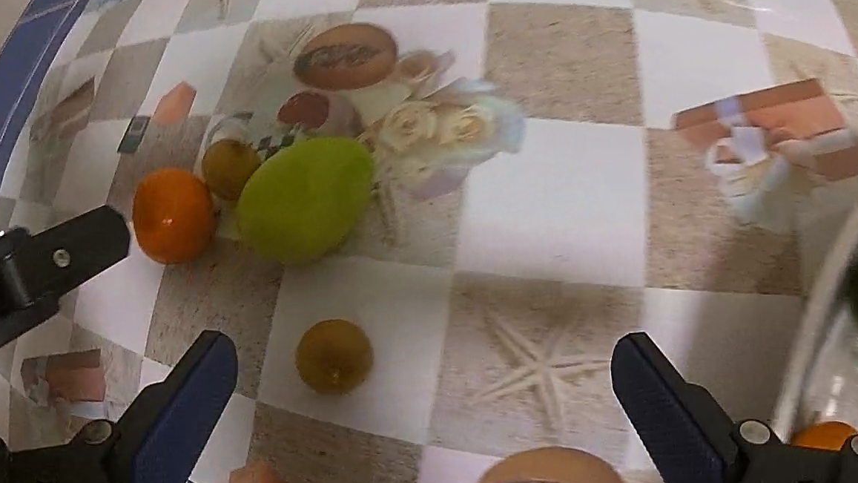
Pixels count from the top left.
breadth of the green mango at <309, 194> ... 3.8 centimetres
